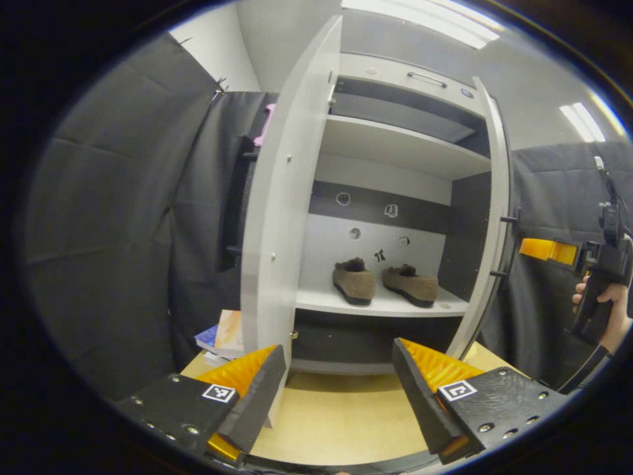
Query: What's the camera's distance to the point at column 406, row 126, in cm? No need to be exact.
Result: 59 centimetres
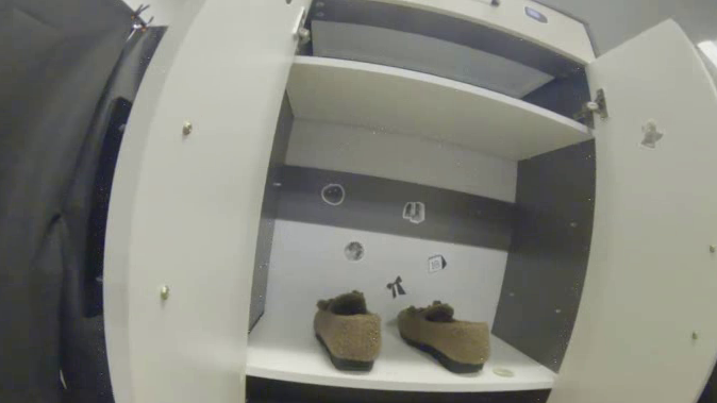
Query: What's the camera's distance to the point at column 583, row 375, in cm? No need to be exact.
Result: 37 centimetres
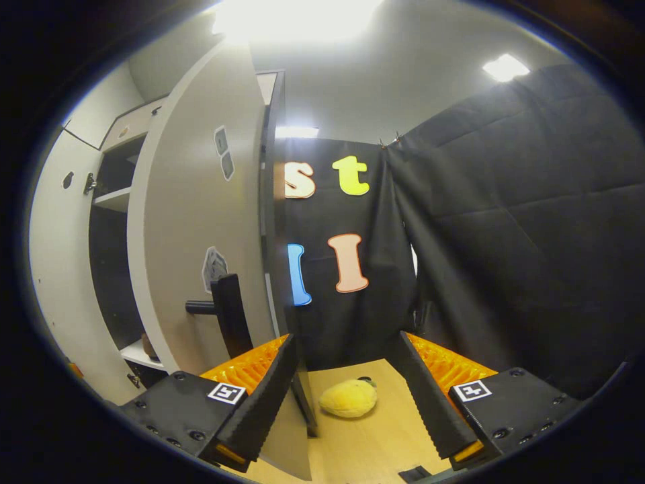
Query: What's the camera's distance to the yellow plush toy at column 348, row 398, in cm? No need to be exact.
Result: 44 centimetres
